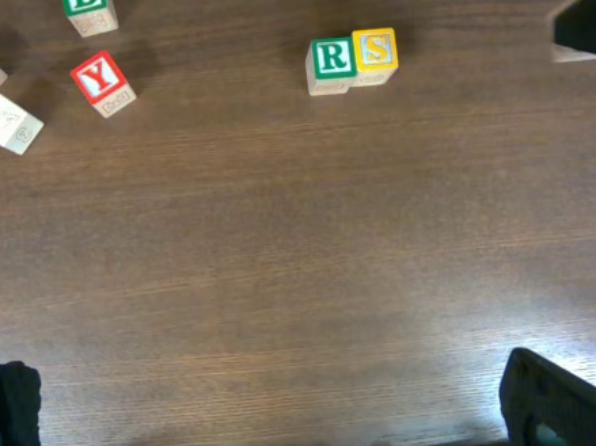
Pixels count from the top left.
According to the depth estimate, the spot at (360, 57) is 12.6 in from the camera.
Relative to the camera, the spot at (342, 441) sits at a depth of 12.9 in.
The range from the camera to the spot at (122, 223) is 12.7 in.
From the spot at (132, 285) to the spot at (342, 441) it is 7.7 in.
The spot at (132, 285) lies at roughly 12.6 in from the camera.
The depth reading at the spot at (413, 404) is 13.2 in.
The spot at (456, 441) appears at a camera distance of 13.3 in.
